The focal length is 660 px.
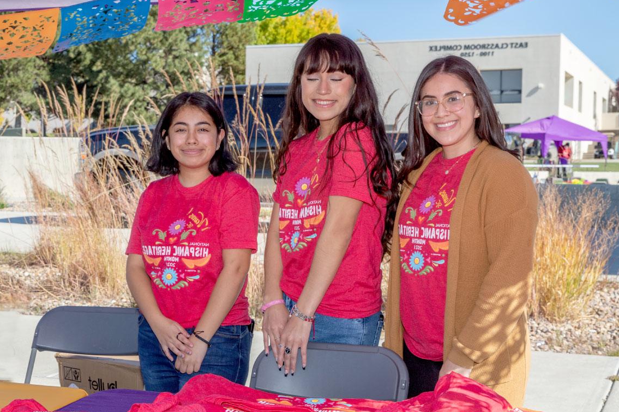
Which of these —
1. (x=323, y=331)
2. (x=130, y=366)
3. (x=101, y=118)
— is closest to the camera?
(x=323, y=331)

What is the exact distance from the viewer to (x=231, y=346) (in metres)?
2.50

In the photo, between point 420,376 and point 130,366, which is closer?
point 420,376

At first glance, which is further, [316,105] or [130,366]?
[130,366]

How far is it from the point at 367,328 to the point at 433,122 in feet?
2.44

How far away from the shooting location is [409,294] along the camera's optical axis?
7.07 feet

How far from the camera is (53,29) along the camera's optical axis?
3.31m

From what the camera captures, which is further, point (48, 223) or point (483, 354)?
point (48, 223)

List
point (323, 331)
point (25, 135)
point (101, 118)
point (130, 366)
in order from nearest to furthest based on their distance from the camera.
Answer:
1. point (323, 331)
2. point (130, 366)
3. point (101, 118)
4. point (25, 135)

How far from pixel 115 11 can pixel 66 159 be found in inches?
137

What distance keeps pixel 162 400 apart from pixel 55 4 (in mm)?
2584

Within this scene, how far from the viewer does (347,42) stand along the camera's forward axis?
7.53 feet

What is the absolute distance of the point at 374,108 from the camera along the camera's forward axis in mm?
2329

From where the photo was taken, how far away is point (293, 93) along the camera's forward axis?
2.48 m

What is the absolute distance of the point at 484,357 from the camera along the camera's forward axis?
1.91 m

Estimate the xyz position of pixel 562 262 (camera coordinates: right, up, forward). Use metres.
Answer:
(2.01, -0.45, 5.28)

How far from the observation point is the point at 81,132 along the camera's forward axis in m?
5.83

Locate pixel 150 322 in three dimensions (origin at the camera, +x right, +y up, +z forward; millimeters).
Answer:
(-584, -431, 2449)

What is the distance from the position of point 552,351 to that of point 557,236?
1025mm

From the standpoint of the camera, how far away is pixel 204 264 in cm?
244

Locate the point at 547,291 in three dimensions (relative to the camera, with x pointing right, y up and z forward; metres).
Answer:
(1.91, -0.68, 5.31)

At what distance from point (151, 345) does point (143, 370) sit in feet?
0.38

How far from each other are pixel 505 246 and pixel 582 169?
29618 mm
